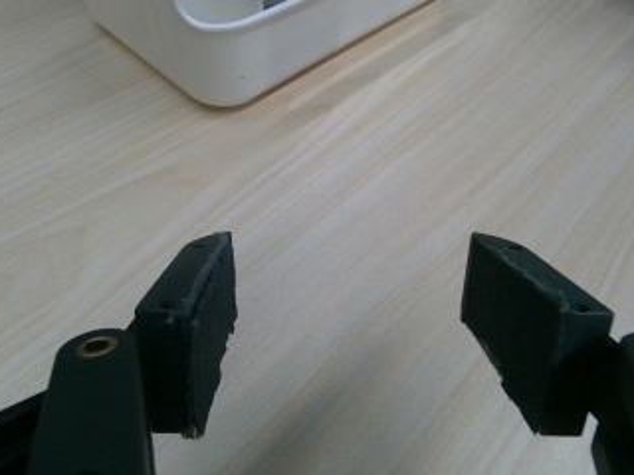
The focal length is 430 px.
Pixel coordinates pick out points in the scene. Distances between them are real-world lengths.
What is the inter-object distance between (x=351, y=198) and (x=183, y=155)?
8.2cm

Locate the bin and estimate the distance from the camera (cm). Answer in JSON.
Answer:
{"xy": [230, 60], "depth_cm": 19.0}

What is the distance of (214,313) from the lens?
83mm

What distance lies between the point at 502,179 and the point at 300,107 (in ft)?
0.355

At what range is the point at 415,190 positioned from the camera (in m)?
0.201

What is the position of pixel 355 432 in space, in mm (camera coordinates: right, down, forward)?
(13, 64, 142)

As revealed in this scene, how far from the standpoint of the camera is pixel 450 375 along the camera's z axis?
154mm

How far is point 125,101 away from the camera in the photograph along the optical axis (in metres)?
0.221

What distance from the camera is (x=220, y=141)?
210 millimetres

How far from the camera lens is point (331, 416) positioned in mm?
144

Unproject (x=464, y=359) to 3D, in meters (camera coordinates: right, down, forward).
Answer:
(0.054, 0.045, 0.158)

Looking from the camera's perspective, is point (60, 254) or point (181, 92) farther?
point (181, 92)

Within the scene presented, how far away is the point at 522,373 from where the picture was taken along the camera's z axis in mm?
81

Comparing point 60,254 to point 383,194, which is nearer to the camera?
point 60,254

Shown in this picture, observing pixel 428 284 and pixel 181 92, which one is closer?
pixel 428 284

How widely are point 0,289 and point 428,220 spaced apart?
174 millimetres

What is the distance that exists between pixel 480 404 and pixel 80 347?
0.132m

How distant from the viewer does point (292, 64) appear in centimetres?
22.2
